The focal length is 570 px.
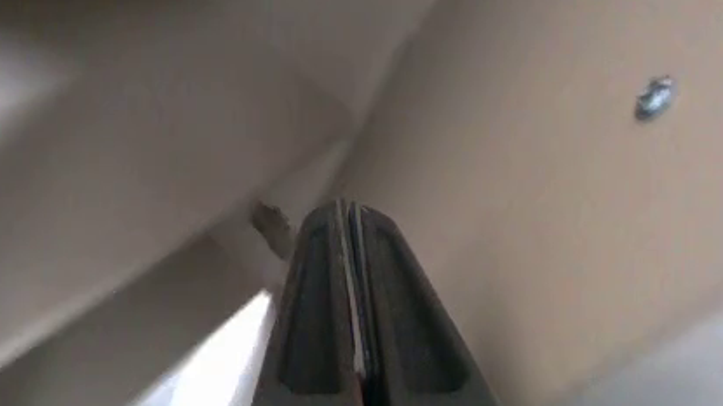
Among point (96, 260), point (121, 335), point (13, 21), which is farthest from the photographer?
point (121, 335)

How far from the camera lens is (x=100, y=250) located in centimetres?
33.1

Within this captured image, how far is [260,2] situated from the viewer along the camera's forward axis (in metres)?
0.514

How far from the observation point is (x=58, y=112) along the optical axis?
0.386m

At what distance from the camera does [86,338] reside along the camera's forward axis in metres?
0.568

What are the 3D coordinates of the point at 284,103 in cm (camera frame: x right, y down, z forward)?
(-6.8, -8.5, 49.3)

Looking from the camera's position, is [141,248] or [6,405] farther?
[6,405]

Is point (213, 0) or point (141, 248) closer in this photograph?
point (141, 248)

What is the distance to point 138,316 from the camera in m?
0.614

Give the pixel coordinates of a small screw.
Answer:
(652, 98)

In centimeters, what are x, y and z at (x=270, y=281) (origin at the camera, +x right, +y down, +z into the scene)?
(-10.9, 9.4, 66.3)

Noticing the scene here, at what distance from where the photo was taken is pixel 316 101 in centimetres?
51.1

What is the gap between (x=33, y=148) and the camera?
35.7cm

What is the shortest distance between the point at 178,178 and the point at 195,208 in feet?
0.093

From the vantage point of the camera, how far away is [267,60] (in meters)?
0.524

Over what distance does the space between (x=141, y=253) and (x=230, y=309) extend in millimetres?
348

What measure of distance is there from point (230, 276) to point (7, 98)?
1.243ft

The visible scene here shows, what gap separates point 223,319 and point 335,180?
24.9cm
